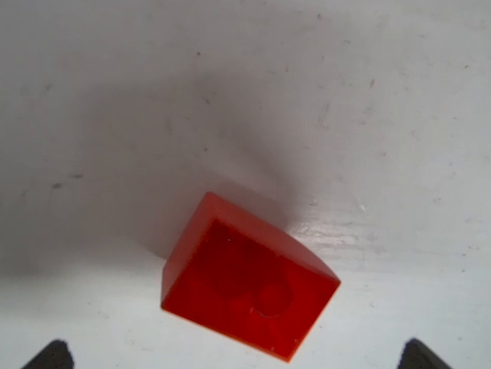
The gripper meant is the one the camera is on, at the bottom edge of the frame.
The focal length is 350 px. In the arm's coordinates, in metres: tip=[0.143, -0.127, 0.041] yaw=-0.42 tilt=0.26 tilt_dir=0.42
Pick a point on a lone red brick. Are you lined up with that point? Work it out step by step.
Lone red brick: at (249, 279)
Where the gripper would land: (222, 322)
Gap right in the picture ≈ 0.008 m
Gap up in the picture ≈ 0.014 m
Picture right, in the arm's axes = (cos(yaw), sin(yaw)) = (cos(-0.42), sin(-0.42)) = (0.913, -0.408)
Picture up, in the arm's axes = (-sin(yaw), cos(yaw)) = (0.408, 0.913)
Move = gap right × picture right + gap up × picture up = 0.008 × (0.913, -0.408) + 0.014 × (0.408, 0.913) = (0.013, 0.010) m
Goal = tip + move = (0.143, -0.127) + (0.013, 0.010) = (0.156, -0.117) m
Distance to move = √(0.013² + 0.010²) = 0.016 m
Lined up (within 0.02 m)? 0.016 < 0.02, so yes
